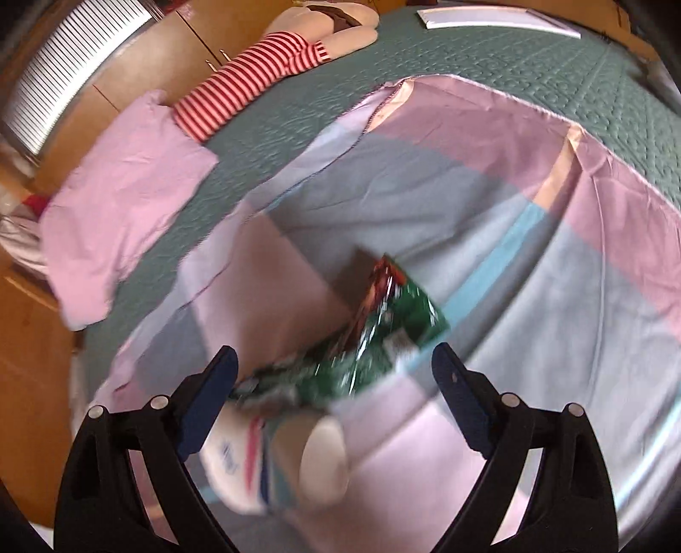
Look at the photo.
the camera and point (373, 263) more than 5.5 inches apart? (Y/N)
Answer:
Y.
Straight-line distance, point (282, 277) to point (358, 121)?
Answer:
Close to 21.2 centimetres.
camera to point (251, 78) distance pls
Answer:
Approximately 48.5 centimetres.
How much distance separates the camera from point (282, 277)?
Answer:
Roughly 21.3 centimetres from the viewpoint.
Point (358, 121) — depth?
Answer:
About 27.7 centimetres from the camera.
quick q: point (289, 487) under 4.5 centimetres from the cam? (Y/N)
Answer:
N.
